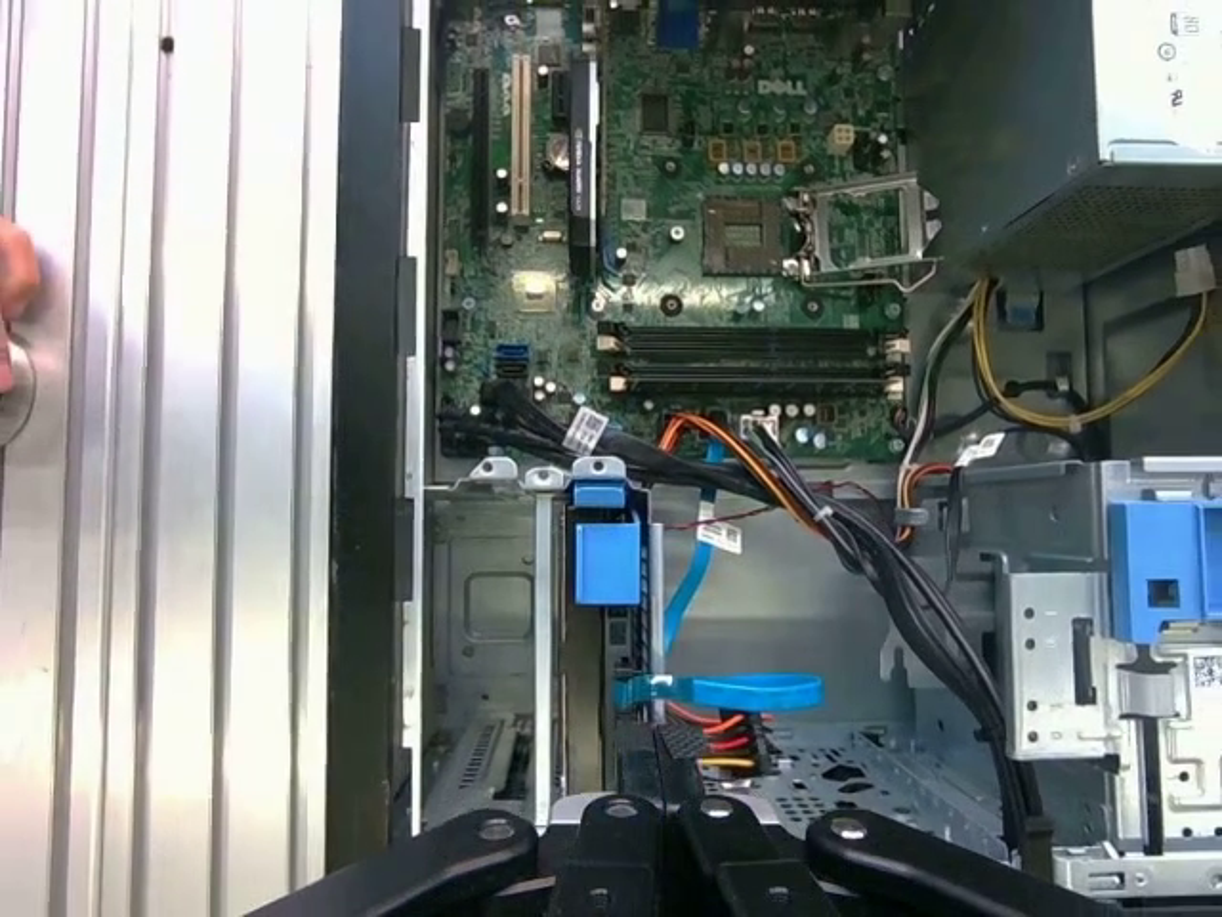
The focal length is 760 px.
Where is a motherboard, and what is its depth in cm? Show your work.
Position in the image: (684, 224)
Opposite edges: (444, 220), (921, 233)
Size in pixels = sqrt((921 - 444)^2 + (233 - 220)^2) = 477 px
True size ≈ 24.7 cm
Depth = focal length * true size / size in pixels = 760 * 24.7 / 477 = 39.4 cm
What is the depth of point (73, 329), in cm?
40.3
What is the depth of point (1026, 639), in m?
0.250
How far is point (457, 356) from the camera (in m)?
0.390
